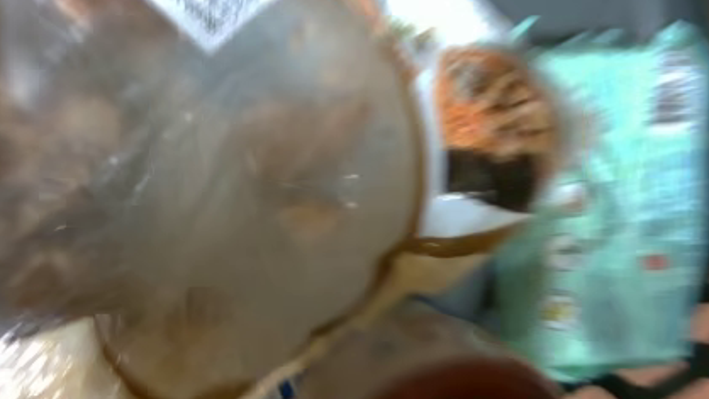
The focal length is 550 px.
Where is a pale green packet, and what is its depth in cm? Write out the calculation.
Position in the image: (599, 265)
Endpoints: (597, 374), (612, 48)
Span in pixels = √((612 - 597)² + (374 - 48)²) = 326 px
Actual span ≈ 10.4 cm
Depth = focal length · actual span / span in pixels = 550 · 10.4 / 326 = 17.5 cm
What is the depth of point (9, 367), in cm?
10.3
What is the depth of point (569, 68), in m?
0.17
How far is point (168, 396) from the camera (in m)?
0.11
